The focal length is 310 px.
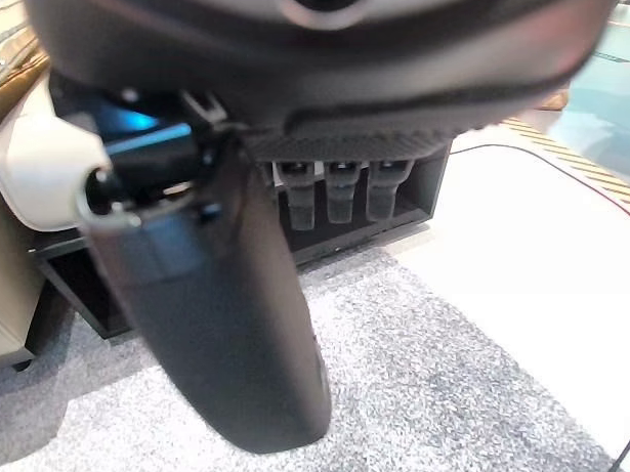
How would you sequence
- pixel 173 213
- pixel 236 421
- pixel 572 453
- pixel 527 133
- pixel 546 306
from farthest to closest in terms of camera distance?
pixel 527 133, pixel 546 306, pixel 572 453, pixel 236 421, pixel 173 213

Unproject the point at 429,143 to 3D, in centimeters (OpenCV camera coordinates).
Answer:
(2.7, -2.2, 7.4)

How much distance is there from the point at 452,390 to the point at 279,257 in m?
0.445

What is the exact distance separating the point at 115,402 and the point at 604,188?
1.137m

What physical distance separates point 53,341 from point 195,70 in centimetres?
66.0

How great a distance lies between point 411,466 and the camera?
354mm

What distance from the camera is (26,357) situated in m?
0.426

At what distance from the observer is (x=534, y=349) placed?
0.461m

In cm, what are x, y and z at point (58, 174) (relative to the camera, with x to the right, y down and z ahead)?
(-29.9, -7.1, 35.9)

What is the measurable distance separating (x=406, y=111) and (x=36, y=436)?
59.0 cm

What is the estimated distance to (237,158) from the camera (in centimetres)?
6.3

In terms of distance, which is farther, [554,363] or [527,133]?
[527,133]

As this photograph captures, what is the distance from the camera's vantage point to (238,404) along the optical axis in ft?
0.259

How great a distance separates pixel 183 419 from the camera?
40.8 cm

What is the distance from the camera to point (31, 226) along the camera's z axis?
0.375 m

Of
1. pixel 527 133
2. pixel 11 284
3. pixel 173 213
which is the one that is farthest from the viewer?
pixel 527 133

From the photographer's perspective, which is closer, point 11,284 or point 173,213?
point 173,213

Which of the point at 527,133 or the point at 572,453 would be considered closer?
the point at 572,453

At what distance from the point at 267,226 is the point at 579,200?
950 millimetres

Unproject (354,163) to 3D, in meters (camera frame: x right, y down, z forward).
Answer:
(0.013, -0.025, 0.107)

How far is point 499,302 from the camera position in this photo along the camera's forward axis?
53.3cm

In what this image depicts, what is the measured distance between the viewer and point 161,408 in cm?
42.2

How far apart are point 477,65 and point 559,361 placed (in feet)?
1.790
